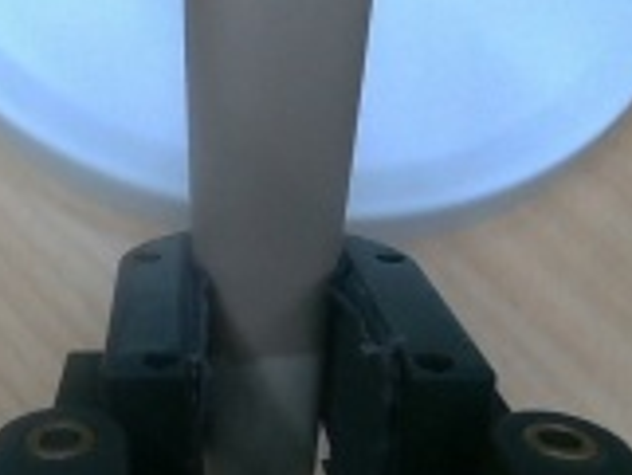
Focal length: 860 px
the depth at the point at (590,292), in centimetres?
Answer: 19.7
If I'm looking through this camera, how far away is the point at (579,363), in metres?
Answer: 0.188
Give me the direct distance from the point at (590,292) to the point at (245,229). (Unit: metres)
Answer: 0.130
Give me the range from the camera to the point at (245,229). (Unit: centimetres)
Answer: 8.5
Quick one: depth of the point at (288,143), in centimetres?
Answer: 8.0
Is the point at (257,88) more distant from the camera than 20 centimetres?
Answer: No
